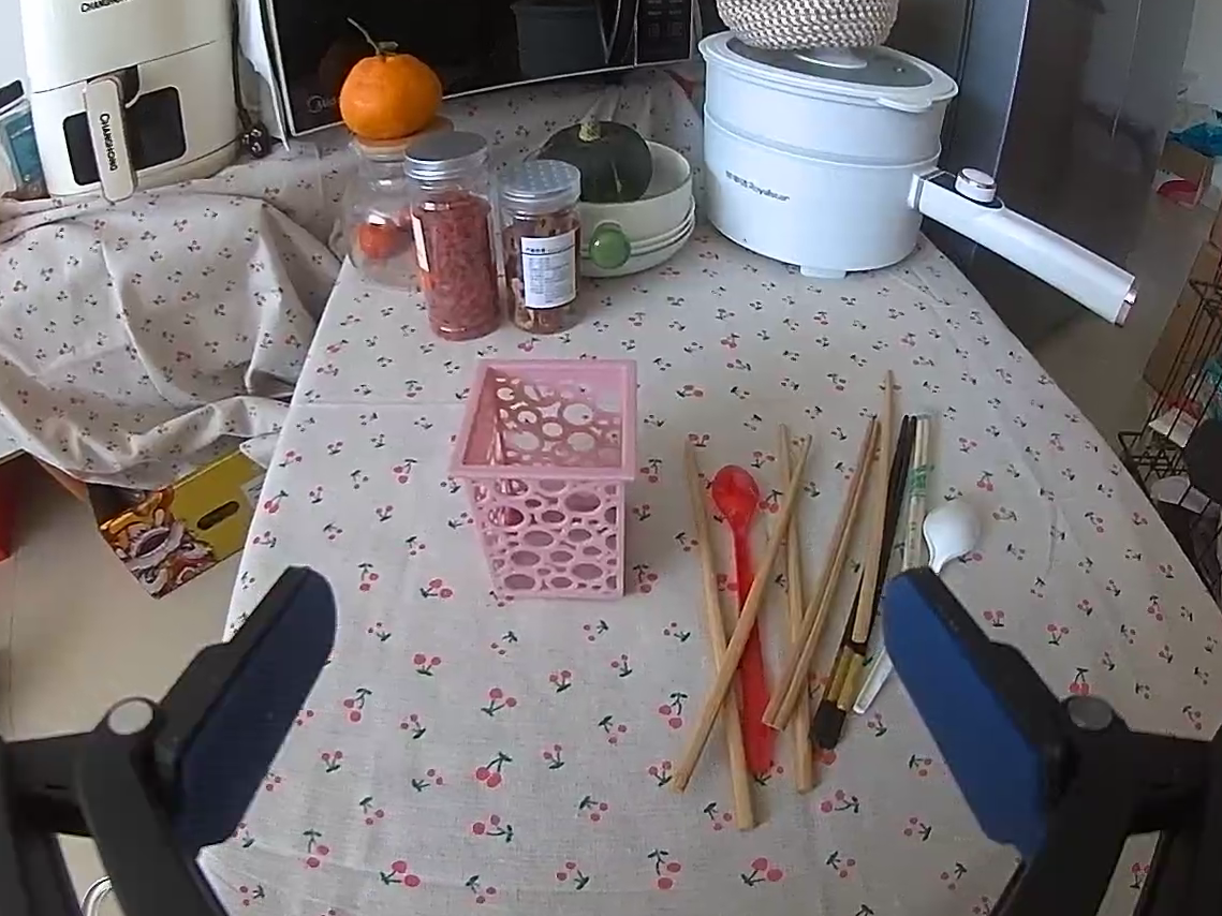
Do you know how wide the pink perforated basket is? Approximately 7.0 cm
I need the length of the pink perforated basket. Approximately 11.9 cm
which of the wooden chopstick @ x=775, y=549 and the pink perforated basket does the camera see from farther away The wooden chopstick
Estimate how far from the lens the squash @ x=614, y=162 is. Approximately 51.6 cm
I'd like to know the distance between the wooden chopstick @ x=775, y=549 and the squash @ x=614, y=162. Approximately 33.5 cm
